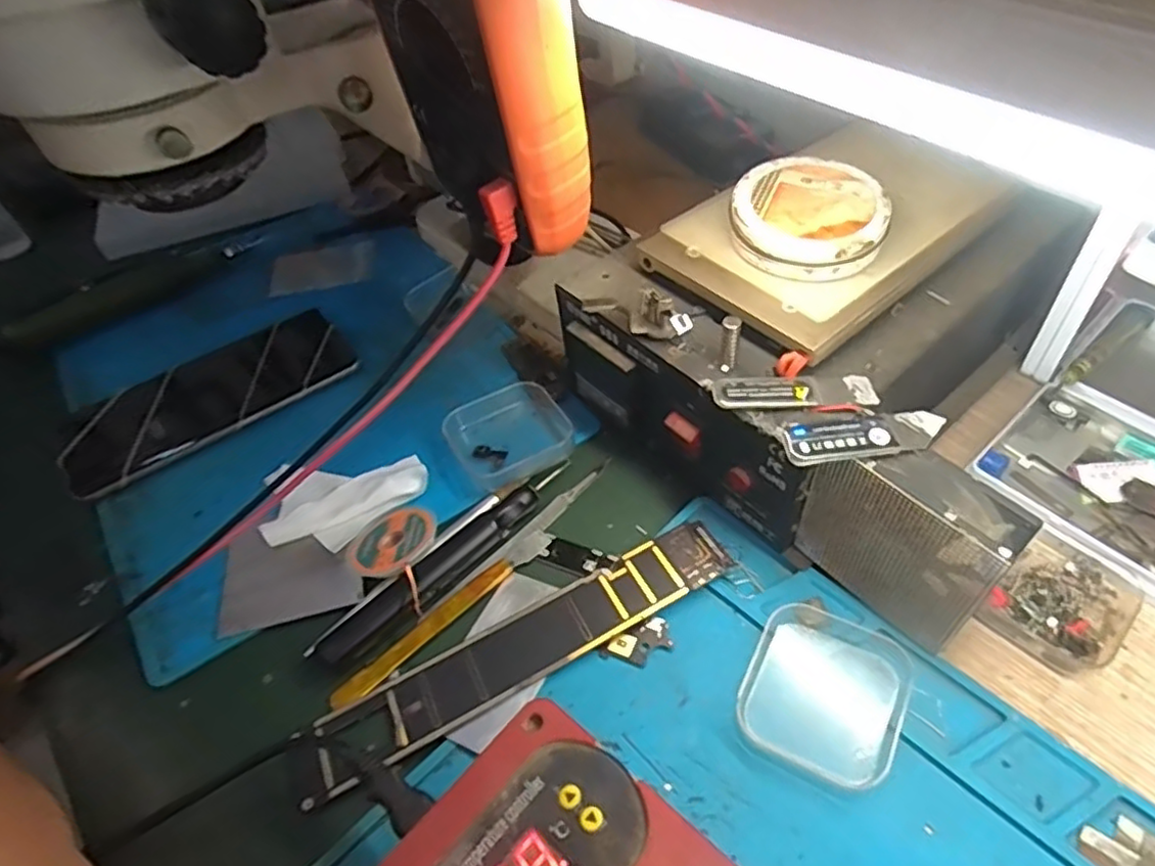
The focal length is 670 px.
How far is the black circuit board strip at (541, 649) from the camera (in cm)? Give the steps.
Edge pixels: (302, 775), (715, 540)
Actual size ≈ 21.6 cm
Size in the image = √((715 - 302)² + (775 - 540)²) = 475 px
Distance = focal length × actual size / size in the image = 670 × 21.6 / 475 = 30.5 cm
